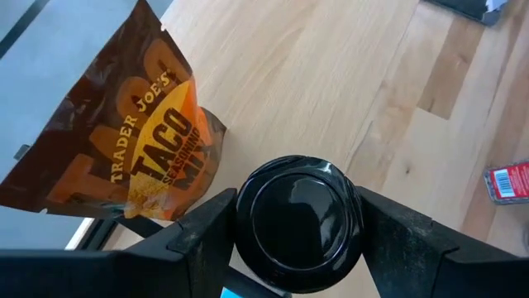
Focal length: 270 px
<question>Seen from the camera, is the motion left or right when the hand shifts sideways from where the black-lidded spice jar located at (299, 223) is to where the taco seasoning packet located at (145, 141) is? Return JSON.</question>
<answer>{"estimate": "left"}</answer>
<question>Would the black-lidded spice jar located at (299, 223) have to shift right in the image to move horizontally toward the taco seasoning packet located at (145, 141)? Return JSON.</question>
<answer>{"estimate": "no"}</answer>
<question>Starting a slow upward pan at the bottom of the picture, which would a viewer see before the other: the black-lidded spice jar located at (299, 223) or the taco seasoning packet located at (145, 141)? Return JSON.</question>
<answer>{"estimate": "the black-lidded spice jar"}</answer>
